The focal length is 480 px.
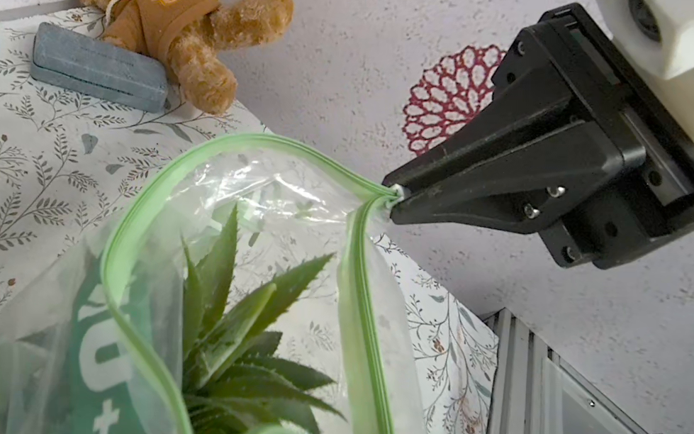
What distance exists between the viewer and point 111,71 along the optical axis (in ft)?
1.582

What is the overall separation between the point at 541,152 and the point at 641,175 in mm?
38

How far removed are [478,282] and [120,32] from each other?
0.594 m

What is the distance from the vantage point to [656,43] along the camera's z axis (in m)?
0.182

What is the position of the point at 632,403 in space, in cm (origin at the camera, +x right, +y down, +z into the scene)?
(34.9, 22.8, 78.0)

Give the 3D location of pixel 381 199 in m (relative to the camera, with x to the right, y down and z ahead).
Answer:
(0.011, -0.007, 0.205)

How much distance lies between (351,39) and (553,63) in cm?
48.9

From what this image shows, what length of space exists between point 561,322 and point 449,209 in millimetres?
588

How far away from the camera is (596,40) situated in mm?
243

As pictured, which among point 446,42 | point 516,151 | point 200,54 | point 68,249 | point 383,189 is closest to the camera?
point 383,189

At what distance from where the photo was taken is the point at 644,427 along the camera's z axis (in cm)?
79.0

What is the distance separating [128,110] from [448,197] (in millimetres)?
420

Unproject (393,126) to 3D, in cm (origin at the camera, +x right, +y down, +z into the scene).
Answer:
(5.5, -12.0, 72.1)

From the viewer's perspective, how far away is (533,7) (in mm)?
619

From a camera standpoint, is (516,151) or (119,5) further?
(119,5)

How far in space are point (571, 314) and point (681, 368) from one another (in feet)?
0.392

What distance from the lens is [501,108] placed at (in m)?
0.237

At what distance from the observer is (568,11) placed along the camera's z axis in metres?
0.250

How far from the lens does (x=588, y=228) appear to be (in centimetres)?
25.4

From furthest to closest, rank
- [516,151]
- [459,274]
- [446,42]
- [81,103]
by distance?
[459,274] → [446,42] → [81,103] → [516,151]

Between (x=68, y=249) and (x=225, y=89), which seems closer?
(x=68, y=249)

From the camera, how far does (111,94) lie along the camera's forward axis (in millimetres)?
493

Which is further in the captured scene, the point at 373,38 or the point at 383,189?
the point at 373,38
